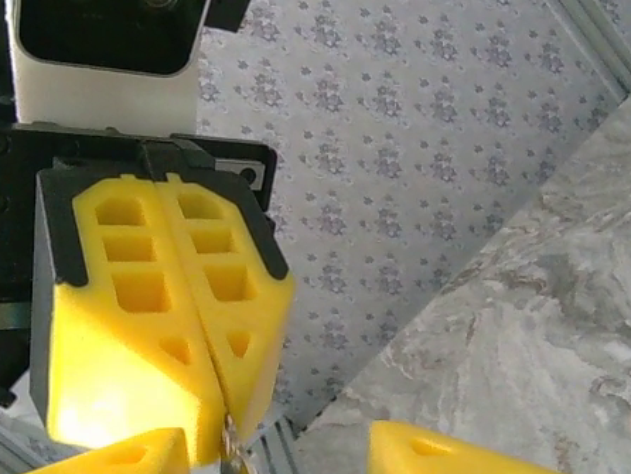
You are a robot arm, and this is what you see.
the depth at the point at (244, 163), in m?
0.178
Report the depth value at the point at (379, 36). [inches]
31.0
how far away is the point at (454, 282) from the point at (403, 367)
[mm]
143
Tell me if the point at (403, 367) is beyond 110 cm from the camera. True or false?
false
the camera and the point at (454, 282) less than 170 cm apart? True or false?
true
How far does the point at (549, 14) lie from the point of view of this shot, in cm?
84.4
